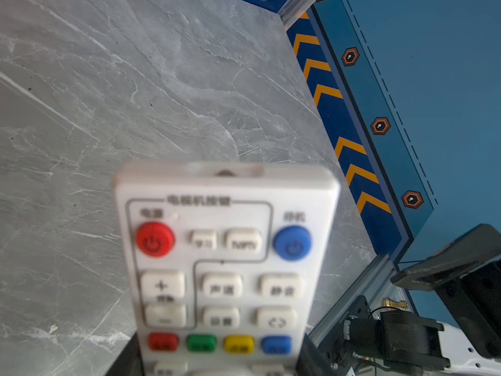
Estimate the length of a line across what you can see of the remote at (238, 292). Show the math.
Actual size ≈ 4.6 cm
Opposite edges: (130, 290), (313, 295)
Size in pixels = √((313 - 130)² + (295 - 290)²) = 183 px
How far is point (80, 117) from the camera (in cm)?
32.2
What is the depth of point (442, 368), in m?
0.369
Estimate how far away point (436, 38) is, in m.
0.558
